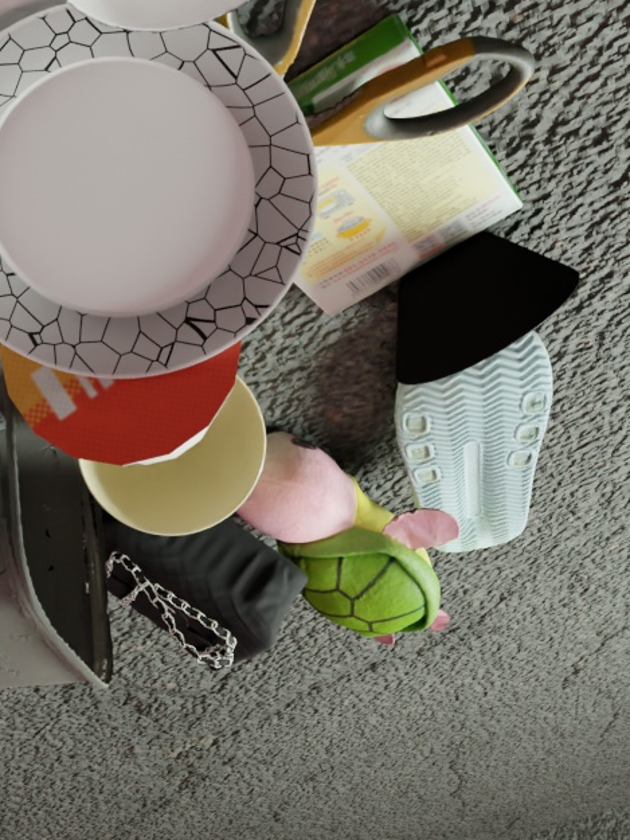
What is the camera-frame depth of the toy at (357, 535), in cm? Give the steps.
Opposite edges: (237, 511), (449, 617)
Actual span across the view ≈ 18.0 cm
Span in pixels = √((449 - 237)² + (617 - 511)²) = 237 px
Focal length ≈ 1230 px
Distance from the camera = focal length · actual span / span in pixels = 1230 · 18.0 / 237 = 93.4 cm
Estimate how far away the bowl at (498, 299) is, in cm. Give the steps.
Opposite edges: (395, 376), (577, 271)
Actual span across the view ≈ 12.7 cm
Span in pixels = √((577 - 395)² + (376 - 271)²) = 210 px
Distance from the camera = focal length · actual span / span in pixels = 1230 · 12.7 / 210 = 74.4 cm
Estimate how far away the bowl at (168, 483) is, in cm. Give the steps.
Opposite edges: (98, 504), (264, 418)
Actual span across the view ≈ 12.1 cm
Span in pixels = √((264 - 98)² + (504 - 418)²) = 187 px
Distance from the camera = focal length · actual span / span in pixels = 1230 · 12.1 / 187 = 79.6 cm
